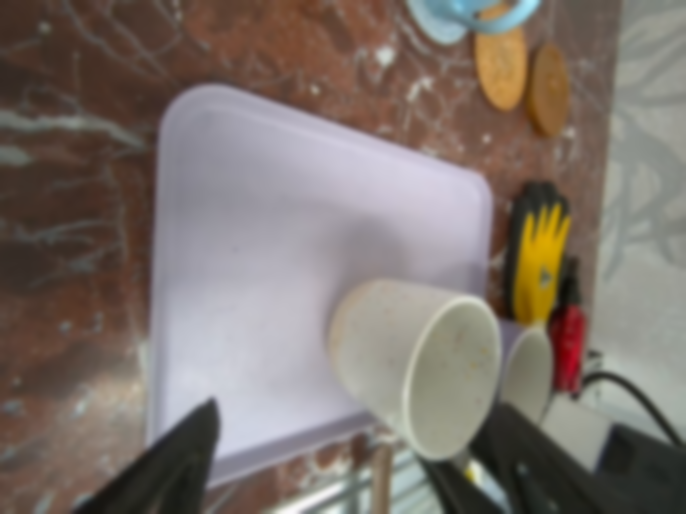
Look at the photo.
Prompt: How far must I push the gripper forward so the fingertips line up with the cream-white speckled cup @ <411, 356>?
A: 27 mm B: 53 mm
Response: B

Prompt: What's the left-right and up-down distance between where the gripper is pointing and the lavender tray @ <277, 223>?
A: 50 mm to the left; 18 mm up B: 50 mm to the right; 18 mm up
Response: A

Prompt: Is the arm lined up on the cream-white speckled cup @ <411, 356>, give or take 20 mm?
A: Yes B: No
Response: B

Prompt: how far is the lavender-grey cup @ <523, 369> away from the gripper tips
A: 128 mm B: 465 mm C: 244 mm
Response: C

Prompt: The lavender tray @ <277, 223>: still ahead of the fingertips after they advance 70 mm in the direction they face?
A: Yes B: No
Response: A

